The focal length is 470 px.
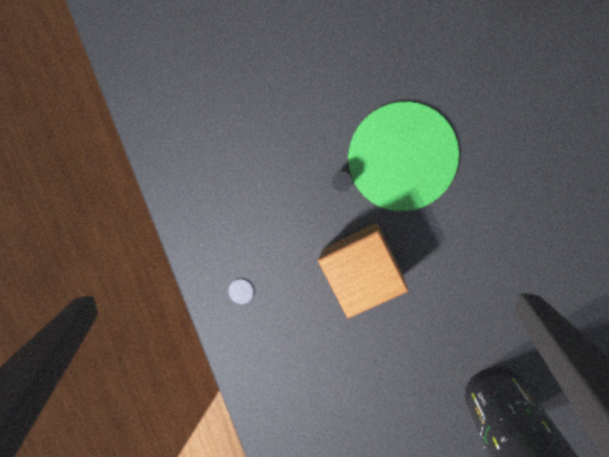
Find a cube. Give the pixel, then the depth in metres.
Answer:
(362, 270), 0.362 metres

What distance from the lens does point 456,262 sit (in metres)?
0.40

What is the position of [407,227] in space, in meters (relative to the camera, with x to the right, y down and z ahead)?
(0.088, -0.001, 0.405)

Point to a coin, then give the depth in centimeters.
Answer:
(241, 292), 43.0 centimeters

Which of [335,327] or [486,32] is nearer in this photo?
[486,32]

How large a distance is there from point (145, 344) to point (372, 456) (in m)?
0.64

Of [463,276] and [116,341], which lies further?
[116,341]

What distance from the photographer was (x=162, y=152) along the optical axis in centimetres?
42.3

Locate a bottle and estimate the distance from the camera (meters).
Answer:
(517, 428), 0.323 meters

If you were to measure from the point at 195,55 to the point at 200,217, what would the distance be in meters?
0.14

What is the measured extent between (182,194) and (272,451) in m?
0.26

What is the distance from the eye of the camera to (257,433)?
450 mm

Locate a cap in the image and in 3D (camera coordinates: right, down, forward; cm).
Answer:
[342,181], at (3.1, -3.9, 38.3)

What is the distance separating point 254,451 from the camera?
1.486ft

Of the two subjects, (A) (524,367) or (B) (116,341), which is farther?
(B) (116,341)

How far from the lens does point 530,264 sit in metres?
0.40

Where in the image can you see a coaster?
(403, 155)

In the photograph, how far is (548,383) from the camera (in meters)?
0.41

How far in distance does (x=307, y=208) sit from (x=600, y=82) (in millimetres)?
252

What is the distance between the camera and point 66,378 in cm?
71.3

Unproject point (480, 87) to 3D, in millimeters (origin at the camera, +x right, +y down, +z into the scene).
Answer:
(143, -115, 383)

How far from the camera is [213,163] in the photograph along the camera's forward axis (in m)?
0.42
